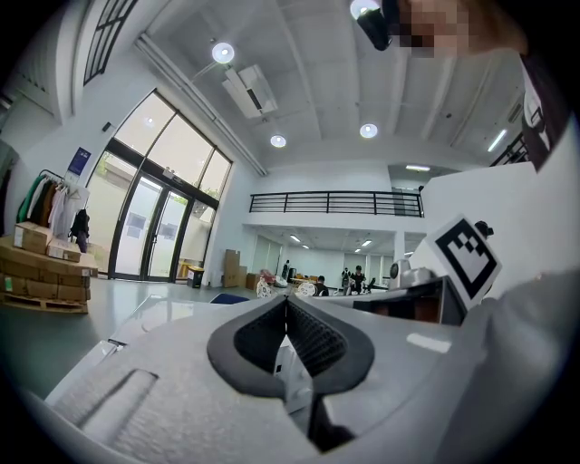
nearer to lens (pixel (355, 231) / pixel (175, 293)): pixel (175, 293)
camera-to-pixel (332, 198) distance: 399 centimetres
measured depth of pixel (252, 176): 489 centimetres
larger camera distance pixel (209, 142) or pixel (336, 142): pixel (336, 142)
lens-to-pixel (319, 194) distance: 414 centimetres
